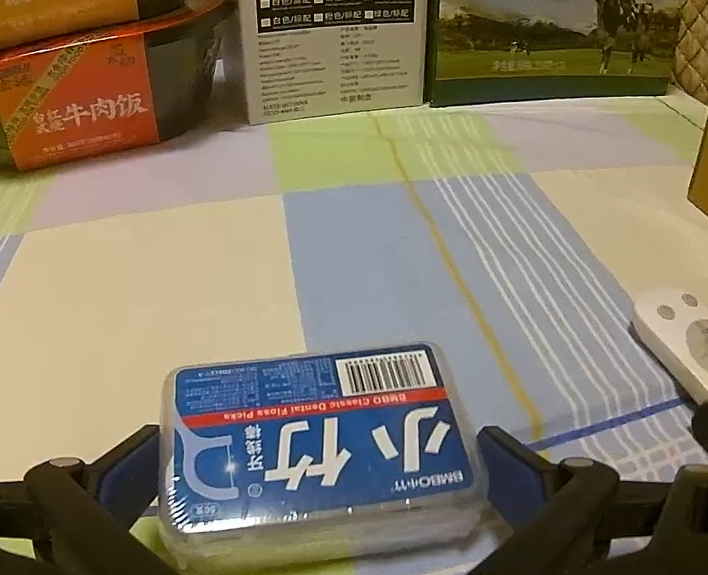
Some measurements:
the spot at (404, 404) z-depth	5.4 in.
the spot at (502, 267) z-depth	9.5 in.
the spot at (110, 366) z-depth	7.5 in.
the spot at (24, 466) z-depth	6.0 in.
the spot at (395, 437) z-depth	5.1 in.
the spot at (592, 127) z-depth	14.7 in.
